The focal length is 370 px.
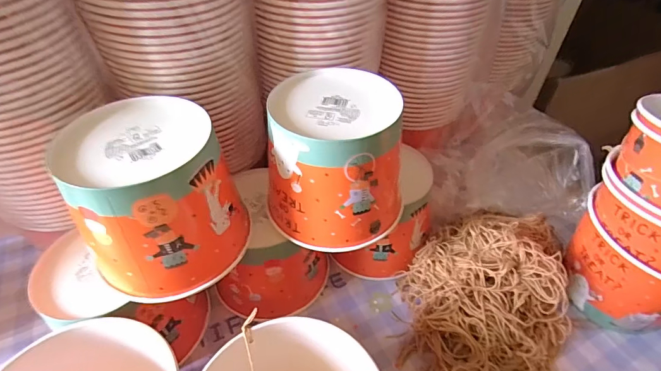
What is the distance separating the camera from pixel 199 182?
12.47 inches

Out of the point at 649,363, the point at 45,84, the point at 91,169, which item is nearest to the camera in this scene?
the point at 91,169

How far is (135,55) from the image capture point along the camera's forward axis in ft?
1.178

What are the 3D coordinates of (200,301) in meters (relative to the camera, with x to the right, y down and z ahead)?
(-0.163, 0.146, 0.467)

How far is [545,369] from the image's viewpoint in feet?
1.417

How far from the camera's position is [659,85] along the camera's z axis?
1.108 m

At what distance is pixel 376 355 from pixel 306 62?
35.6 cm

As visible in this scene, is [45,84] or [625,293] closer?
[45,84]

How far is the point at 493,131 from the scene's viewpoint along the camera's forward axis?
1.939 ft

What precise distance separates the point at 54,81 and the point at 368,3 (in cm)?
31.5

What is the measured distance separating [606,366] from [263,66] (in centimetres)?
54.7

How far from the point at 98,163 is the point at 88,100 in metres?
0.105

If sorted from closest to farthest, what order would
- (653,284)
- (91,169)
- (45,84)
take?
(91,169), (45,84), (653,284)

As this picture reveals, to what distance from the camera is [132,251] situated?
1.037ft

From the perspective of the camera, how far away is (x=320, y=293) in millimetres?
513

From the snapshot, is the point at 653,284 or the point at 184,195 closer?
the point at 184,195

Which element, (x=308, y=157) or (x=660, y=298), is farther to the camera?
(x=660, y=298)

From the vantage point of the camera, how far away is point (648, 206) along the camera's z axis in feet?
1.219

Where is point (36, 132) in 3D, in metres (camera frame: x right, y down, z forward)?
(-0.274, -0.050, 0.348)

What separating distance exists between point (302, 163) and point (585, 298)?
1.343ft

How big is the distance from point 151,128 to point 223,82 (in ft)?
0.307

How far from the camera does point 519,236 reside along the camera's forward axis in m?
0.464

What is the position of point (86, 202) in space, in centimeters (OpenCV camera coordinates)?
(-18.9, 1.3, 29.0)
